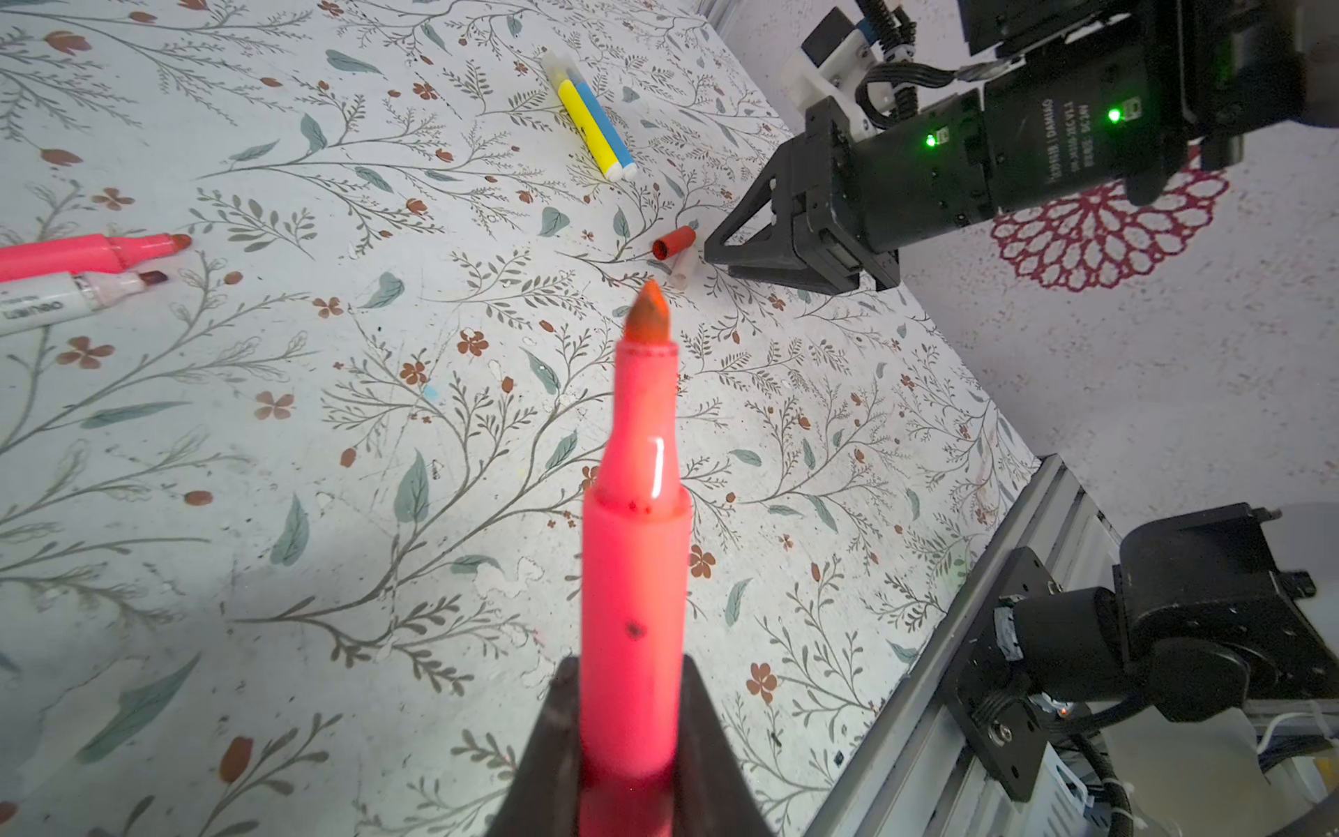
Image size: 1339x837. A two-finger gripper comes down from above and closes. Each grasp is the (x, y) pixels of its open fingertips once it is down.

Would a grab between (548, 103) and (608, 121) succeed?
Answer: Yes

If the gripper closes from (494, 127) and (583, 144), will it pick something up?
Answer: No

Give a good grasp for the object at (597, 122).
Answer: [[560, 138], [638, 156]]

